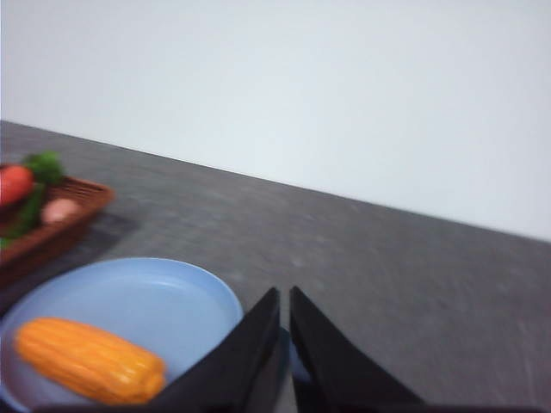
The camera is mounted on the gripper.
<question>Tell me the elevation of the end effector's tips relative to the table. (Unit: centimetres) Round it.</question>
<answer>20 centimetres</answer>
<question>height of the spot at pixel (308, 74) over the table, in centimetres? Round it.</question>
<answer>21 centimetres</answer>
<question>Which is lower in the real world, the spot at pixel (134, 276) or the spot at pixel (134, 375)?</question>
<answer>The spot at pixel (134, 276)</answer>
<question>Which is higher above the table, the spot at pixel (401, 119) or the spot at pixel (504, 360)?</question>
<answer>The spot at pixel (401, 119)</answer>
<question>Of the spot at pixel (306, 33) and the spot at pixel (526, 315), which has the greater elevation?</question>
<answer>The spot at pixel (306, 33)</answer>
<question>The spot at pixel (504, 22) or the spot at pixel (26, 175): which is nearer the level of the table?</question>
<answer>The spot at pixel (26, 175)</answer>
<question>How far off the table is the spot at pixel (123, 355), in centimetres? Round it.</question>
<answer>5 centimetres</answer>
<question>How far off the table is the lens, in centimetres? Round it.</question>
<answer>28 centimetres</answer>
